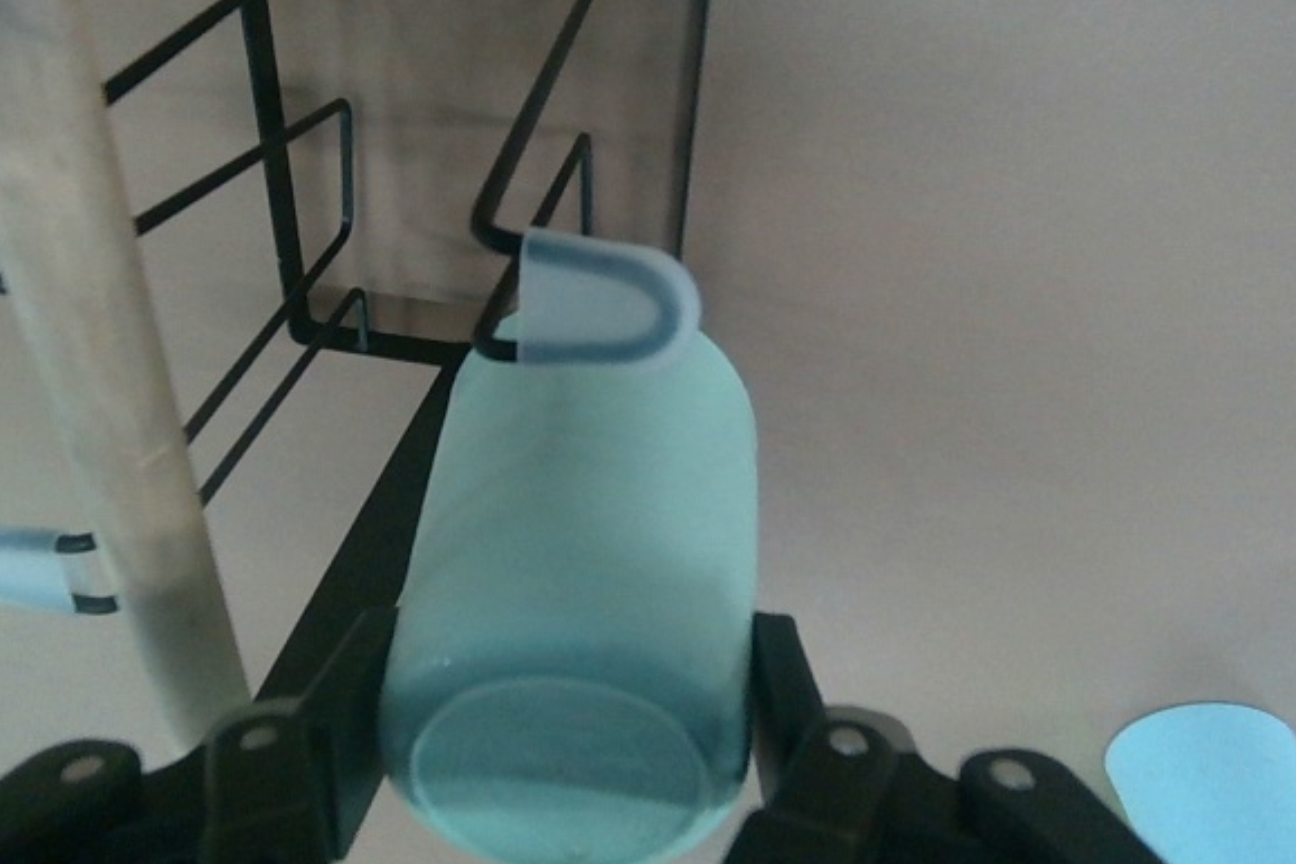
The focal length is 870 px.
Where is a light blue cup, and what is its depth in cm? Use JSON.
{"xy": [569, 726], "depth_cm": 12.4}
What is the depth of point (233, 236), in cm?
29.4
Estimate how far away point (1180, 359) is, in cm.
27.7
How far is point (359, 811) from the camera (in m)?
0.127
